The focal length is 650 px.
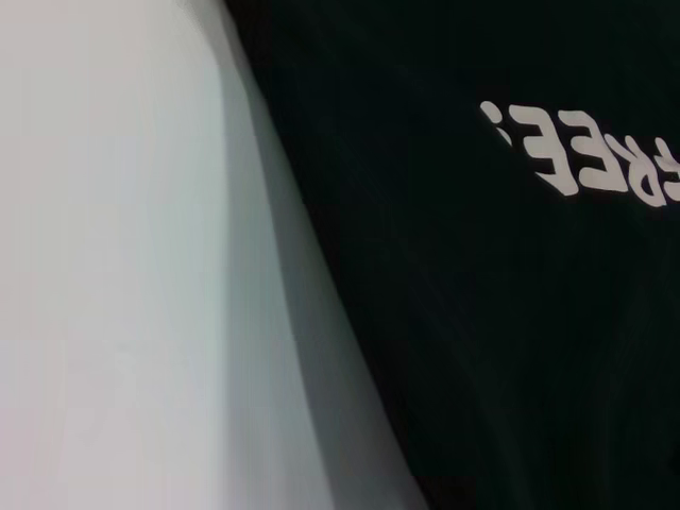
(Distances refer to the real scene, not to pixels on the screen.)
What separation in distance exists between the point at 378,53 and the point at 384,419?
0.554ft

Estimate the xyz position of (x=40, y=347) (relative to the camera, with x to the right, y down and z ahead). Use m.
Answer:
(-0.080, 0.024, 0.180)

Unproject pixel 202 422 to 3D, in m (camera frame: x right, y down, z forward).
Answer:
(-0.039, 0.049, 0.194)

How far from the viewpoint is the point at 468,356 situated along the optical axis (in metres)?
0.241

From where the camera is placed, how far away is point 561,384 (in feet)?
0.898

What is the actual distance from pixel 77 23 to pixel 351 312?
140 millimetres

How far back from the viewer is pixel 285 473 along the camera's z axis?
0.659 ft

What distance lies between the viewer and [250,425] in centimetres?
20.1

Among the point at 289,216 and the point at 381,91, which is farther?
the point at 381,91

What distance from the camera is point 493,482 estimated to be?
219mm

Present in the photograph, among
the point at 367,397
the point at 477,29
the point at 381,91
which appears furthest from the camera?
the point at 477,29

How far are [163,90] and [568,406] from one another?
7.99 inches

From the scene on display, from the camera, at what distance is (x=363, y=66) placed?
0.958ft

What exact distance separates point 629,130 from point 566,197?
10.1 centimetres

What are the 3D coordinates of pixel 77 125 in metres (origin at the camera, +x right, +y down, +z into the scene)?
(-0.083, -0.044, 0.213)

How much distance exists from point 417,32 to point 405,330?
0.551 ft

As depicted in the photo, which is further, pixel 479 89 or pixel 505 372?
pixel 479 89

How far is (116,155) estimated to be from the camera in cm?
21.6

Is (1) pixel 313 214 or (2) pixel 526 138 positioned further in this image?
(2) pixel 526 138

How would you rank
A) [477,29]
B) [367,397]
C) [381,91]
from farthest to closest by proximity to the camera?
[477,29]
[381,91]
[367,397]

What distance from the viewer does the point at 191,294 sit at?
0.209 m

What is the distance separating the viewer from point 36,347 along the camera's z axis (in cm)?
17.9

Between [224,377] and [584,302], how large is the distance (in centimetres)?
18.2
